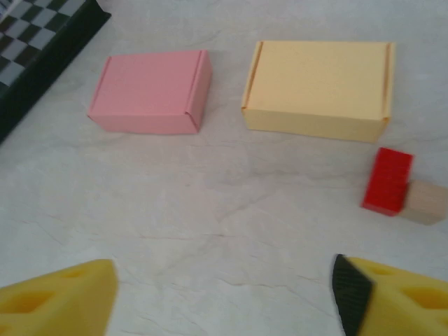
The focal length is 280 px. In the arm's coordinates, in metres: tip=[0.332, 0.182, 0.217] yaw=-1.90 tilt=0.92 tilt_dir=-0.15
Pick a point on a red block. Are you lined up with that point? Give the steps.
Red block: pixel (388, 179)
Going straight down, the gripper lands at: (270, 288)
Gap right in the picture ≈ 0.123 m
Gap up in the picture ≈ 0.096 m
Picture right, in the arm's axes = (cos(yaw), sin(yaw)) = (cos(-1.90), sin(-1.90)) = (-0.323, -0.946)
Picture up, in the arm's axes = (-sin(yaw), cos(yaw)) = (0.946, -0.323)
Move = gap right × picture right + gap up × picture up = 0.123 × (-0.323, -0.946) + 0.096 × (0.946, -0.323) = (0.051, -0.147) m
New position = tip + move = (0.332, 0.182) + (0.051, -0.147) = (0.383, 0.035) m
Length of the move = √(0.051² + (-0.147)²) = 0.156 m
Lined up (within 0.02 m)? 0.156 ≥ 0.02, so no
